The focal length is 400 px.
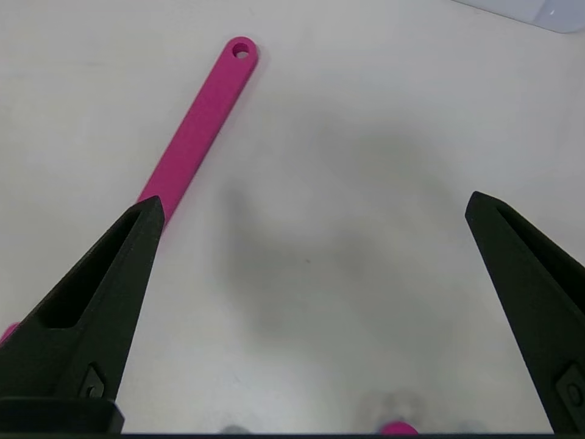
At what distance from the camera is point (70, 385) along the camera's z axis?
7.0 centimetres

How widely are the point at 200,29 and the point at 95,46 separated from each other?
6.0 cm

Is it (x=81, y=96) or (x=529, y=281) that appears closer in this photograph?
(x=529, y=281)

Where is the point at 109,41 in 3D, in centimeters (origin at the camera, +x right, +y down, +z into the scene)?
(-10.3, -10.0, 22.1)

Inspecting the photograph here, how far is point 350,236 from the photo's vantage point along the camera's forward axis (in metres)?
0.20

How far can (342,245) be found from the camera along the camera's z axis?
0.20 metres

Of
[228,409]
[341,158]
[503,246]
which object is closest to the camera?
[503,246]

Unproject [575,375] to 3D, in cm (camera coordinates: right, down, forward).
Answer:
(5.6, 3.1, 7.8)

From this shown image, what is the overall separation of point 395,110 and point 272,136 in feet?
0.22

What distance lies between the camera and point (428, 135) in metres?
0.21

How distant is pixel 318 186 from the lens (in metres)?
0.20

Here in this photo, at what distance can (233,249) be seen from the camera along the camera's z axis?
199 mm

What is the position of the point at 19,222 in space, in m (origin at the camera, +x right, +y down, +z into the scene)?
(-0.143, 0.002, 0.204)

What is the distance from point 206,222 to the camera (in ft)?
0.66

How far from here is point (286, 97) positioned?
0.21 m

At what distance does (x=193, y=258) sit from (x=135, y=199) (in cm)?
4.4

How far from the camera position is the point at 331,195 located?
20.4 cm

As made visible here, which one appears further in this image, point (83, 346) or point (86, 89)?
point (86, 89)

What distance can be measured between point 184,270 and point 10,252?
9.3cm

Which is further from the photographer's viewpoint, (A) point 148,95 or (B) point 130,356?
(A) point 148,95

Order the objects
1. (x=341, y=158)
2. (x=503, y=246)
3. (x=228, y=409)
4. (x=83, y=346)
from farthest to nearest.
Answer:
(x=341, y=158) > (x=228, y=409) > (x=503, y=246) > (x=83, y=346)

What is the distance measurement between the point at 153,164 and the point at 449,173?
154 millimetres
